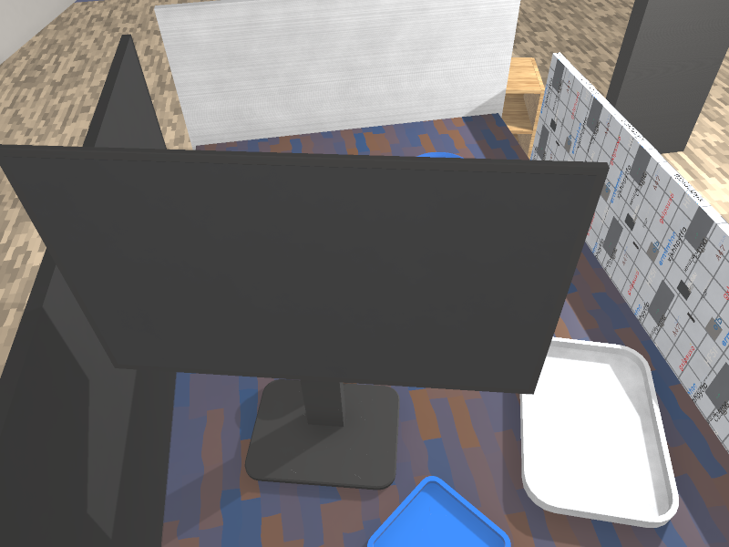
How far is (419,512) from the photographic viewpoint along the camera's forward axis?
0.767m

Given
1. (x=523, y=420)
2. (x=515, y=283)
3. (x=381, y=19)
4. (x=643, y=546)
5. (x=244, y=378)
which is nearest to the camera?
(x=515, y=283)

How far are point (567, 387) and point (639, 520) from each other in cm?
22.0

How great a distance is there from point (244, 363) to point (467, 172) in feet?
1.326

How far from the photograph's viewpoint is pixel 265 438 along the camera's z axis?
84.3 centimetres

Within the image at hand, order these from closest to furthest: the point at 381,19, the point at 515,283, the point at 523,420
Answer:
the point at 515,283
the point at 523,420
the point at 381,19

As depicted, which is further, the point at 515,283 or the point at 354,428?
the point at 354,428

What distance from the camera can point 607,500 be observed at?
30.43 inches

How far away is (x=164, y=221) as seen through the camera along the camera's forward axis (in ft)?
1.899

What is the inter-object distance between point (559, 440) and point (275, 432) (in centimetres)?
42.5

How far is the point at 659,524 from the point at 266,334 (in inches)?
22.50

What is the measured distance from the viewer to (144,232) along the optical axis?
0.592 m

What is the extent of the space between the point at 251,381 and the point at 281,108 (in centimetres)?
77.0

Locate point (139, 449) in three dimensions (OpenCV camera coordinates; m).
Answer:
(-0.378, 0.297, 0.948)

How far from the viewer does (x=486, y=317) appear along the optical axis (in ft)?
2.091

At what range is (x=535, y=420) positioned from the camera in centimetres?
86.2

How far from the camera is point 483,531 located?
74.8 centimetres

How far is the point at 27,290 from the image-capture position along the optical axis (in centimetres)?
228.4

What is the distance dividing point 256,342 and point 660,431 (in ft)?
1.970

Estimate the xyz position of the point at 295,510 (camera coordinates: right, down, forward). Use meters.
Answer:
(-0.095, 0.326, 0.776)

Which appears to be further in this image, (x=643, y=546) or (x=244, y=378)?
(x=244, y=378)

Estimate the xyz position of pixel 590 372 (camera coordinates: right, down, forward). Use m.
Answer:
(0.370, 0.162, 0.922)
